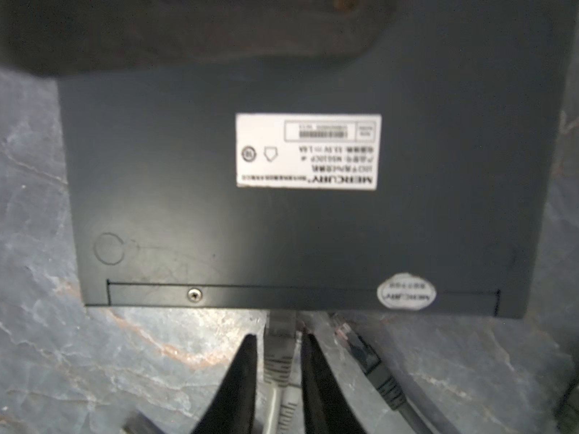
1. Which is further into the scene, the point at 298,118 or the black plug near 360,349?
the black plug near 360,349
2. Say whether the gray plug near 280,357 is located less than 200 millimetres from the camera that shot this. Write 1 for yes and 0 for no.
1
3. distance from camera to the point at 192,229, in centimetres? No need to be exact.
8 centimetres
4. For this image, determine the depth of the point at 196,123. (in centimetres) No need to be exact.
8 centimetres
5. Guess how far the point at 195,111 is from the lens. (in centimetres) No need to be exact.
8 centimetres
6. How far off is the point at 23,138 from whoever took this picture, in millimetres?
100 millimetres
